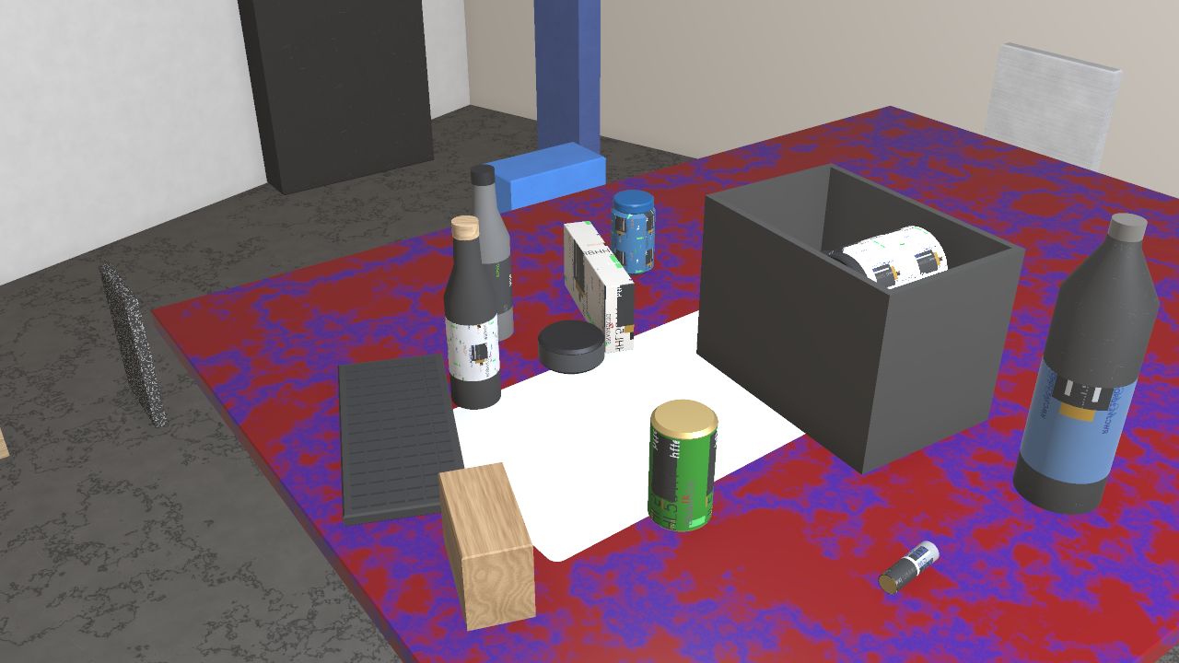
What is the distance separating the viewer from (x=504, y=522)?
3.125 feet

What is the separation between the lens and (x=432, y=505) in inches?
42.93

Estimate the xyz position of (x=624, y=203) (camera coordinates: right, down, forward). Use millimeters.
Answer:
(51, -182, 1514)

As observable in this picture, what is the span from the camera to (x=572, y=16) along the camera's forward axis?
2728 millimetres

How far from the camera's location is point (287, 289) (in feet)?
5.029

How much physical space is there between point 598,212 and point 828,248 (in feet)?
1.620

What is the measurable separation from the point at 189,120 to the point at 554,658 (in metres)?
3.241

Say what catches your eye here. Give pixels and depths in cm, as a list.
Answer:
- bottle [1088,374]: 101.5 cm
- keyboard [395,437]: 118.7 cm

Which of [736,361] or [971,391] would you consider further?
[736,361]

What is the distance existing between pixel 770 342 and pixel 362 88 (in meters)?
3.046

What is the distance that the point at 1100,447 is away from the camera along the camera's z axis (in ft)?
3.455

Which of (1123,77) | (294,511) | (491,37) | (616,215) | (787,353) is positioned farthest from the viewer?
(491,37)

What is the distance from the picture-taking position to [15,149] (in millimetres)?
3225

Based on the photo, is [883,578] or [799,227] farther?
[799,227]

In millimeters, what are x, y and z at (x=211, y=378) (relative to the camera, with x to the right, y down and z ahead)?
(-472, 58, 1327)

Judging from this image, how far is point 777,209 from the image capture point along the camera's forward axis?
1.327 metres

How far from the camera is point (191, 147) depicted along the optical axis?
12.225 ft

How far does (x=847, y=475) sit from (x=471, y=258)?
18.74 inches
